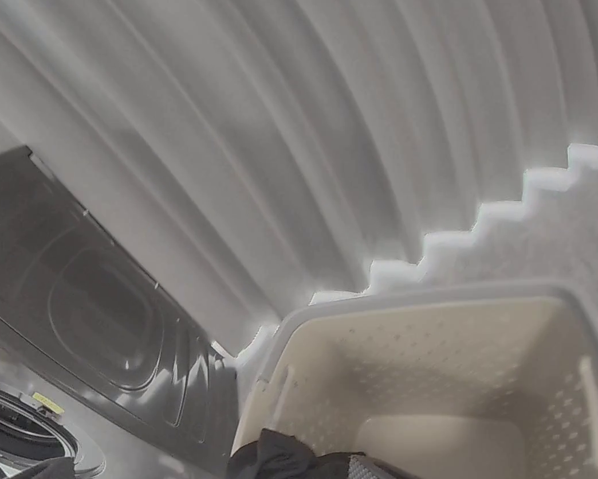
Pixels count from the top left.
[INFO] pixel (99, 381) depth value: 342 millimeters.
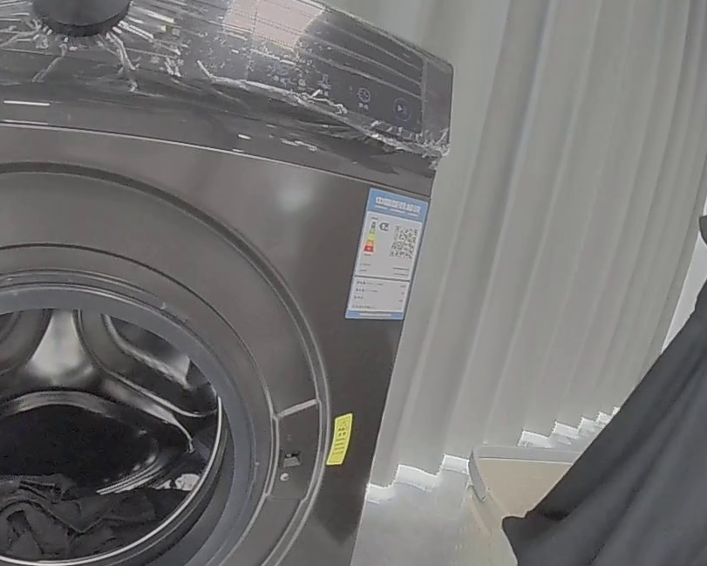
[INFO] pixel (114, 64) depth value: 240 millimeters.
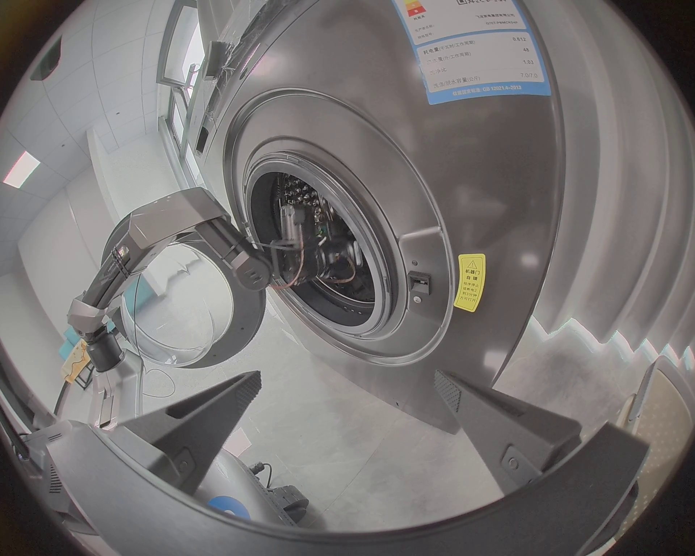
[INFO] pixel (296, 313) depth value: 483 millimeters.
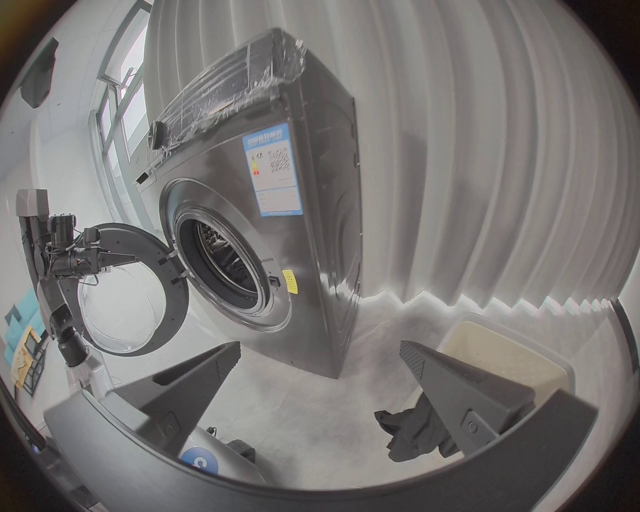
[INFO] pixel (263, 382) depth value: 548 millimeters.
